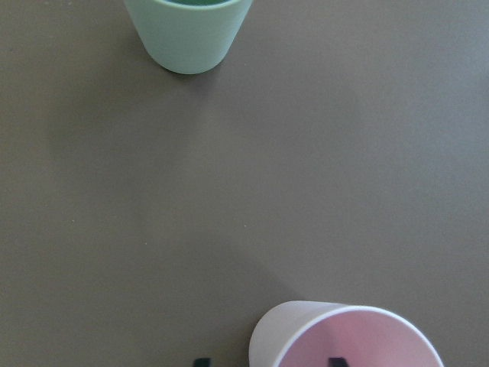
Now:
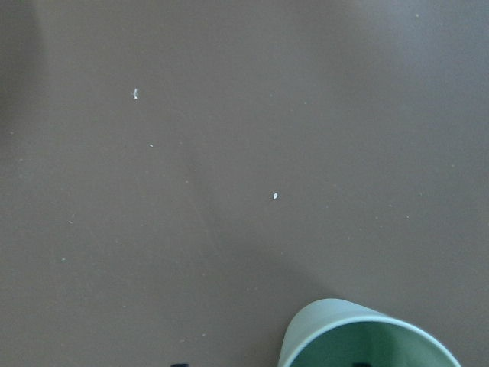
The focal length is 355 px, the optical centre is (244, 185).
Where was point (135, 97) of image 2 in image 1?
out of view
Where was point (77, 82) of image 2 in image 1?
out of view
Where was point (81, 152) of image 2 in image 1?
out of view
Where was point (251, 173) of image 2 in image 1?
out of view
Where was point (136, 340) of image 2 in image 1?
out of view
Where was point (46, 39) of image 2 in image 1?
out of view
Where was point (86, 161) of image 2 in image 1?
out of view
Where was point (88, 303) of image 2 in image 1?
out of view
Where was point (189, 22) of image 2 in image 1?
out of view
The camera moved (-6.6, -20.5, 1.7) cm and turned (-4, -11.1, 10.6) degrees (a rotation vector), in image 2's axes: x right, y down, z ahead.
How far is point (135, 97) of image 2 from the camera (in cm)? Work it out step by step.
Match in image 1: out of view, so can't triangulate
Depth: about 23.6 cm
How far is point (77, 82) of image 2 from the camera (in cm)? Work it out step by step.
Match in image 1: out of view, so can't triangulate
Depth: about 23.8 cm
